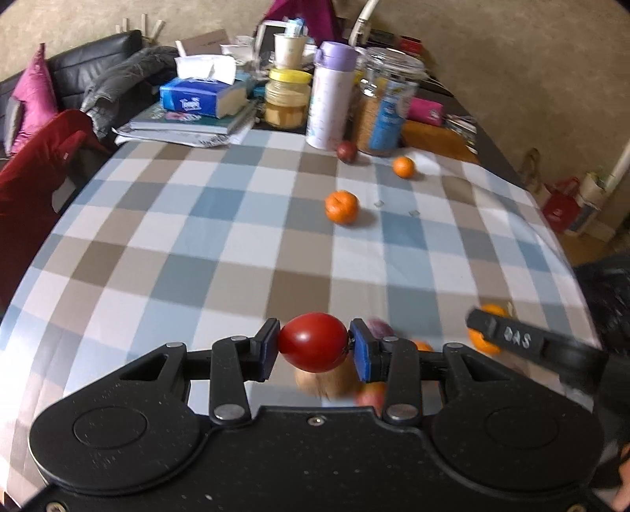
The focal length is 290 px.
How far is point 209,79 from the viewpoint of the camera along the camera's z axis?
47.9 centimetres

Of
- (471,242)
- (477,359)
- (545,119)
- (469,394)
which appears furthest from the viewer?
(545,119)

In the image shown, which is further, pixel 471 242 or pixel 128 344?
pixel 471 242

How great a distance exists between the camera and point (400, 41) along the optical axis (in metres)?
1.11

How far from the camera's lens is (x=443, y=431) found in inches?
1.98

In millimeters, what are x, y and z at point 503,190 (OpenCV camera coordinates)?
(386, -138, 512)

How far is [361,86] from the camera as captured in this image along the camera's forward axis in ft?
1.33

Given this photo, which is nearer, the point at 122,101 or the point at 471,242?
the point at 471,242

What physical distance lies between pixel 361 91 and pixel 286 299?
1.188 ft

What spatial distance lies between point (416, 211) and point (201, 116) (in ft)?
1.44

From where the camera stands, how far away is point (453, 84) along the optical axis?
50.30 inches

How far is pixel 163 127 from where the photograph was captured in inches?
18.77

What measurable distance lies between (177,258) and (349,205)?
0.698 ft

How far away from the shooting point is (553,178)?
1.56m

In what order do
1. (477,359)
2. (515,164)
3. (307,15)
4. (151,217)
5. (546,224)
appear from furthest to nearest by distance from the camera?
1. (515,164)
2. (307,15)
3. (546,224)
4. (151,217)
5. (477,359)

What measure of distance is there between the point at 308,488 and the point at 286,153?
0.48 m

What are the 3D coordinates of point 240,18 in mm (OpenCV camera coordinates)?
(-400, -1232, 1107)

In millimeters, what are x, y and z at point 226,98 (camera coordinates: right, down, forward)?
(-175, -303, 485)

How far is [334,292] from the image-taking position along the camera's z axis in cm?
31.0

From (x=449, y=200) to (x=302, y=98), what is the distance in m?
0.32

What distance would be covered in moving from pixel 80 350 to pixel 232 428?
28.3 cm

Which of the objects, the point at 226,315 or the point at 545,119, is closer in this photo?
the point at 226,315

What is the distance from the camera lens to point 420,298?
0.32 m
